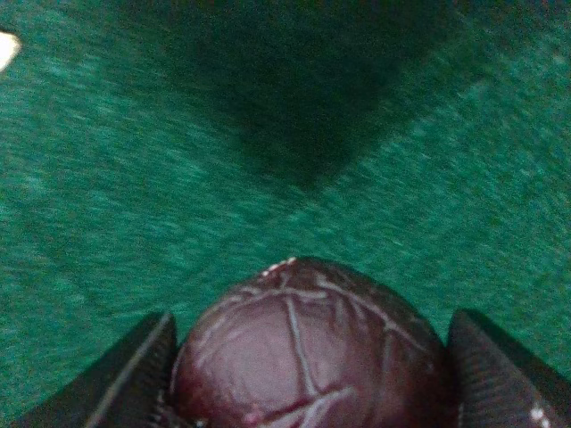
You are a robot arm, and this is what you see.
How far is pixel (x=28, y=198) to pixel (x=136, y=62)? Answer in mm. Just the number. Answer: 83
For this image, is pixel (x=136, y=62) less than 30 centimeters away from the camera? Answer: yes
